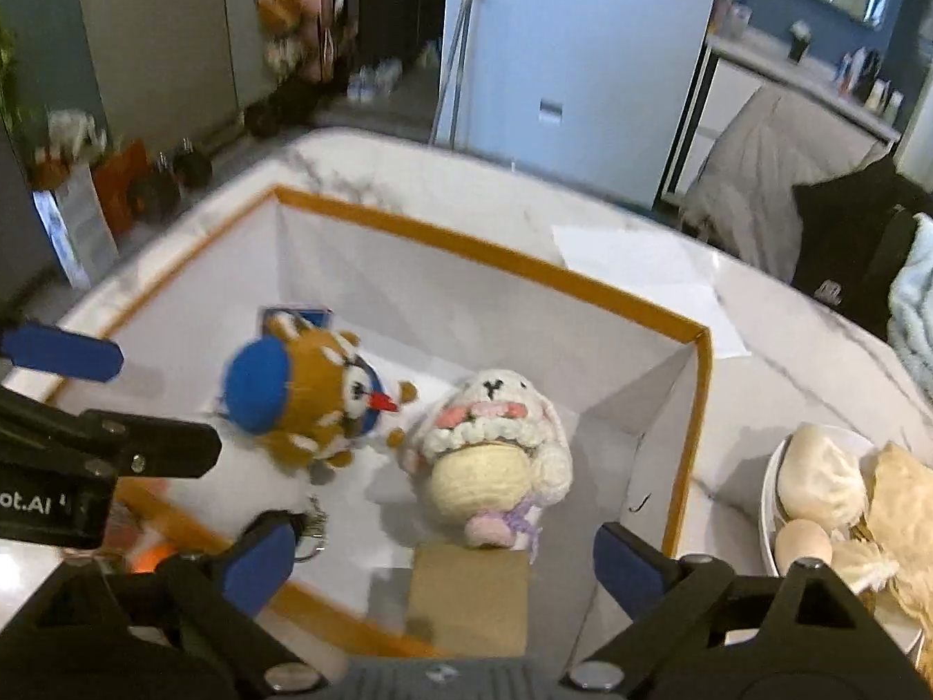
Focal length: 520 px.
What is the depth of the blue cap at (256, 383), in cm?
25.2
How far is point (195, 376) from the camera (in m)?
0.32
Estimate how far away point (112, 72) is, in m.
1.49
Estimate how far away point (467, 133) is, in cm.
189.5
